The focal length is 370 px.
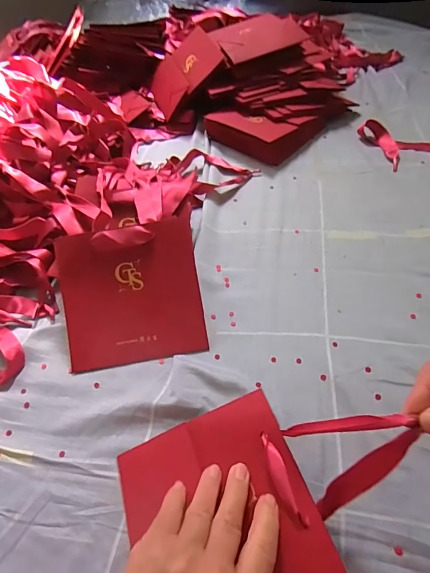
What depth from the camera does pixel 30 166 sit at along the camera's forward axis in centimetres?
49.0

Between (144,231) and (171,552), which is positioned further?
(144,231)

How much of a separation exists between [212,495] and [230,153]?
0.519 m

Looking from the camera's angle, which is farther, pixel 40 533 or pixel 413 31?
pixel 413 31

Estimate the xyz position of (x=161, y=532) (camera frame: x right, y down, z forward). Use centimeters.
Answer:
(-3.2, 14.9, 22.4)

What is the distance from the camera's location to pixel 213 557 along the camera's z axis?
0.695 ft

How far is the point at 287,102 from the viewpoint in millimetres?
609

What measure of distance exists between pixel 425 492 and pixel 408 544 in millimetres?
39

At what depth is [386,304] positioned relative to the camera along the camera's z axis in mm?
397

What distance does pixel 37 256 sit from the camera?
0.440 m

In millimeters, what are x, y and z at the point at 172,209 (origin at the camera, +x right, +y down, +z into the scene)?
(-50, -90, 433)

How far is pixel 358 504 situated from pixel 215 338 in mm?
186

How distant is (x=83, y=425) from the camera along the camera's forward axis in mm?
334

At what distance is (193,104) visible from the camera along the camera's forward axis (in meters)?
0.645

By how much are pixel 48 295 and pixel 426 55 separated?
0.894m

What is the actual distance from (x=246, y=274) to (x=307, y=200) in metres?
0.160

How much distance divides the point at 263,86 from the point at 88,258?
44.9cm

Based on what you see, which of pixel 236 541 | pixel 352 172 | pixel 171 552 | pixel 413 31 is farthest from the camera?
pixel 413 31

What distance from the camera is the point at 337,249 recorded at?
45.2cm

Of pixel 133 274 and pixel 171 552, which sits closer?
pixel 171 552

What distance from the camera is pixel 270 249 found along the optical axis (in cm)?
46.2

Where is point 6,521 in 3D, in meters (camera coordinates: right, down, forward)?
(-0.165, 0.186, 0.293)

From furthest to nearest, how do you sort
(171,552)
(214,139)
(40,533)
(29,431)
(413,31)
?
(413,31)
(214,139)
(29,431)
(40,533)
(171,552)
